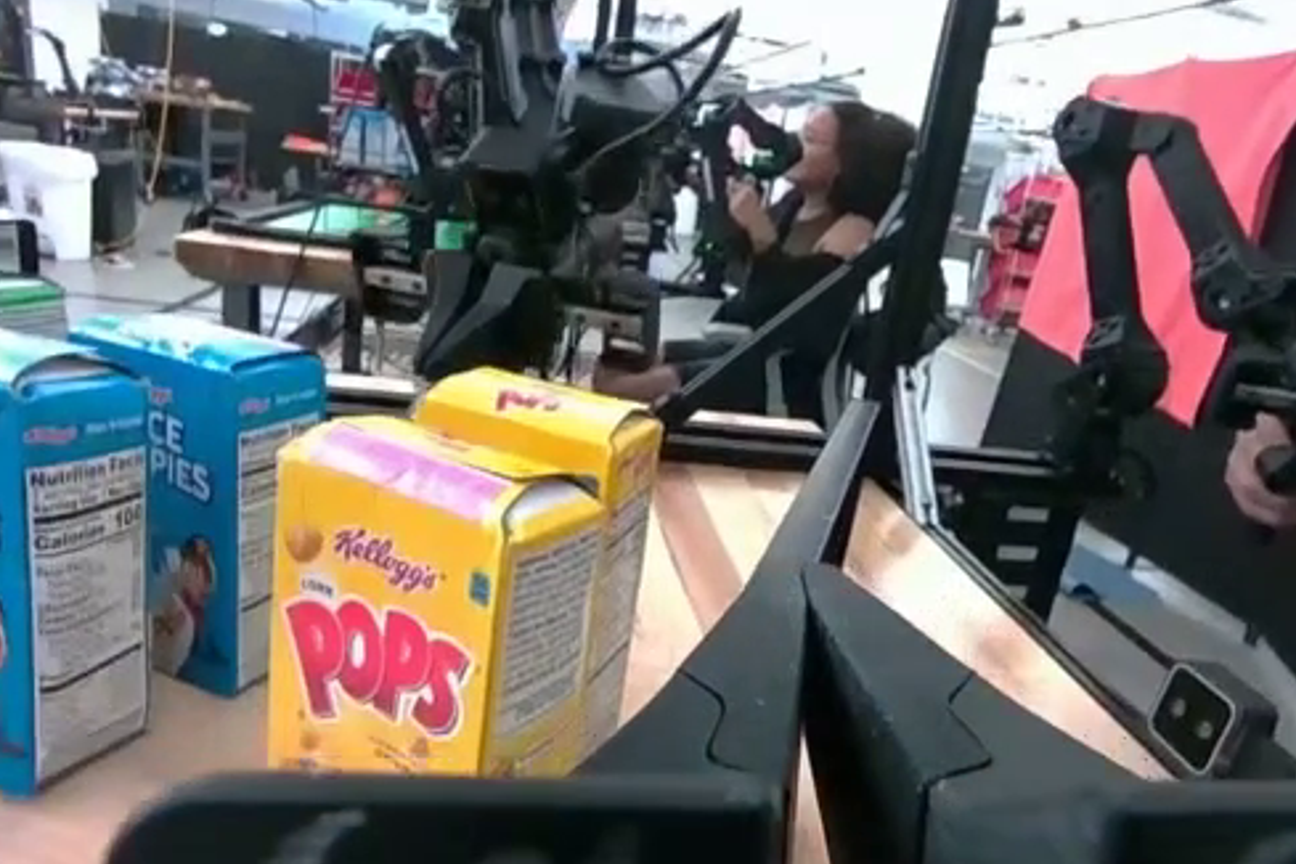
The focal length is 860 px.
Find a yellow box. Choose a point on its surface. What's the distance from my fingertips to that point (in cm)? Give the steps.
Where the fingertips would meet: at (808, 608), depth: about 11.0 cm
Yellow box: at (438, 555), depth: about 20.0 cm
Ahead = object depth - fingertip depth = 20.0 - 11.0 = 9.0 cm
Right of the fingertips: about -7.8 cm
Down from the fingertips: about 0.4 cm
Total distance = sqrt(ahead^2 + right^2 + down^2) = sqrt(9.0^2 + (-7.8)^2 + 0.4^2) = 11.9 cm
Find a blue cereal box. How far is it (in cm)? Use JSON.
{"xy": [9, 425], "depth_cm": 22.2}
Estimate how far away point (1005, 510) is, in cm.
82.4
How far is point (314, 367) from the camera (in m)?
0.31
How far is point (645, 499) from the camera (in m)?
0.29
